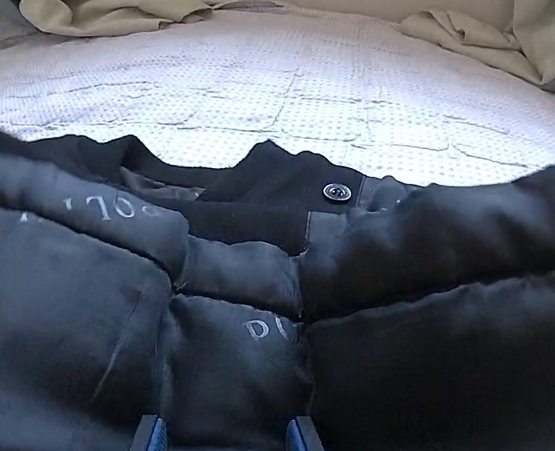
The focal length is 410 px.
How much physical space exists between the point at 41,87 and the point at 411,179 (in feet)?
1.659

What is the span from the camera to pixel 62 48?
61.8 cm

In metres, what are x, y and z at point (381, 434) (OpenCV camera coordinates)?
(0.034, 0.062, 0.113)

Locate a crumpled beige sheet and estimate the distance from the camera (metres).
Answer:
(106, 4), 0.661 metres

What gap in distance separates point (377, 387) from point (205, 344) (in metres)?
0.057

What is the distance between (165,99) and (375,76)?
253 mm

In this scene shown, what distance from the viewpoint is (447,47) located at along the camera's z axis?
615mm

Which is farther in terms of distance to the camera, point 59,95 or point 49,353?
point 59,95

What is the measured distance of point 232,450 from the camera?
0.366 feet

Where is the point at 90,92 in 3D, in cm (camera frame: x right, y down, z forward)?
(-22.8, -18.3, 47.3)

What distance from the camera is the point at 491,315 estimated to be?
0.355ft

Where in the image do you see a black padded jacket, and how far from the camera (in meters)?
(493, 352), 0.105 meters

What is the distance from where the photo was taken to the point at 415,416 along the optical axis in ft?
0.363

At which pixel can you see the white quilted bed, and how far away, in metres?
(293, 85), 0.458 metres

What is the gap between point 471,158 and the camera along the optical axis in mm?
362

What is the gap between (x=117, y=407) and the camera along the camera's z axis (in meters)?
0.105

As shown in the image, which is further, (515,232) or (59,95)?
(59,95)

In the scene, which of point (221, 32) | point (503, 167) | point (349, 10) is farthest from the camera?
point (349, 10)

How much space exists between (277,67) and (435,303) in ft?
1.445

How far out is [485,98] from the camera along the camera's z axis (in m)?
0.473
